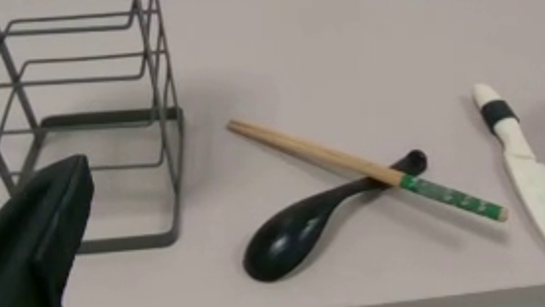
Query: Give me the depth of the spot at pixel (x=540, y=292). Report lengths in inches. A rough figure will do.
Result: It's about 15 inches away.
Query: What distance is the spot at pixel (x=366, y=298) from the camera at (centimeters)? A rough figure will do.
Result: 38 centimeters.
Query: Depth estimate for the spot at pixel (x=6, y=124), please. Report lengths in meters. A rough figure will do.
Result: Somewhere near 0.55 meters.
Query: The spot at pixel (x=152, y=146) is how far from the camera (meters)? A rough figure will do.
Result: I'd estimate 0.51 meters.
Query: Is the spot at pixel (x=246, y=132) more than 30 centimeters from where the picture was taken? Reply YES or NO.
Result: YES
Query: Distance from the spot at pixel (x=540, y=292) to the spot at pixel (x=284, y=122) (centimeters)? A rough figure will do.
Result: Roughly 24 centimeters in a straight line.
